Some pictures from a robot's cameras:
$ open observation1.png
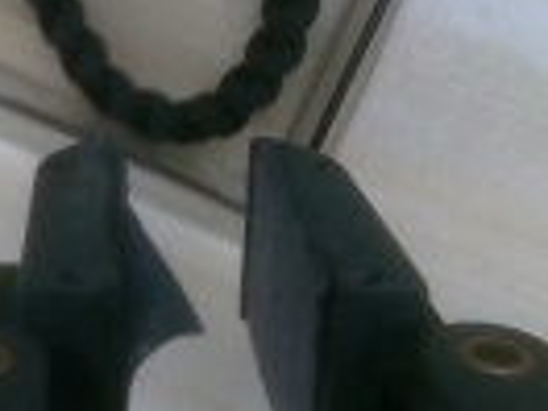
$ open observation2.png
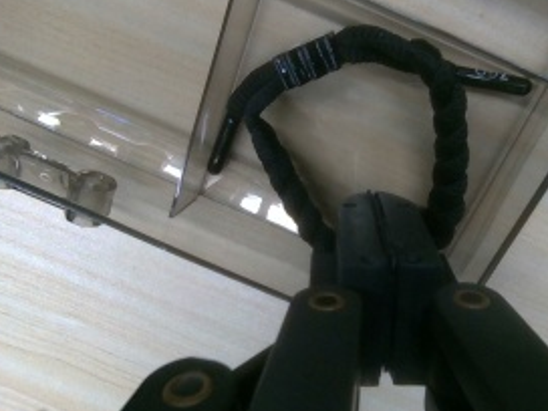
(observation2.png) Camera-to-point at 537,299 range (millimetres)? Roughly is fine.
The camera is 119 mm from the point at 537,299.
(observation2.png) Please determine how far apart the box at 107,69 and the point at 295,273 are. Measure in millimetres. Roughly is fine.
Looks like 77 mm.
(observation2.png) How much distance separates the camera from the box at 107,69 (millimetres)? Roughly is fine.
Close to 123 mm.
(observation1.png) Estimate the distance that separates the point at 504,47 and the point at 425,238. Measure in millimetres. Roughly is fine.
About 34 mm apart.
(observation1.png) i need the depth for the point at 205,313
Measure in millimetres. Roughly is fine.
Estimated at 161 mm.
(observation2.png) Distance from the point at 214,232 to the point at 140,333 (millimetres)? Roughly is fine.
roughly 48 mm
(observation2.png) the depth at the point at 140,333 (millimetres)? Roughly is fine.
It's roughly 153 mm from the lens.
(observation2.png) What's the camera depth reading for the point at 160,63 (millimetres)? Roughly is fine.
Maybe 119 mm.
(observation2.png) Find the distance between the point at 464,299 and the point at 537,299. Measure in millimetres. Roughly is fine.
It comes to 68 mm.
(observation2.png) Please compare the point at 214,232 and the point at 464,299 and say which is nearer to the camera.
Going with the point at 464,299.
